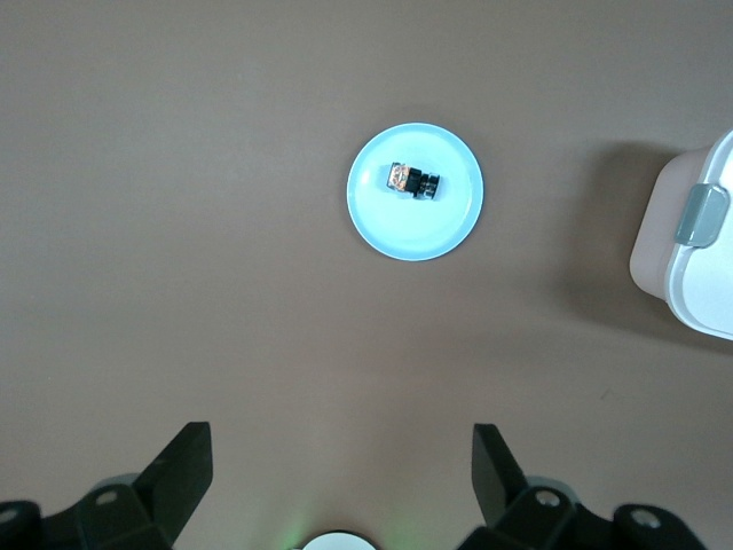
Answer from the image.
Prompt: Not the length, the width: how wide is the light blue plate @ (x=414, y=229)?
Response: roughly 18.5cm

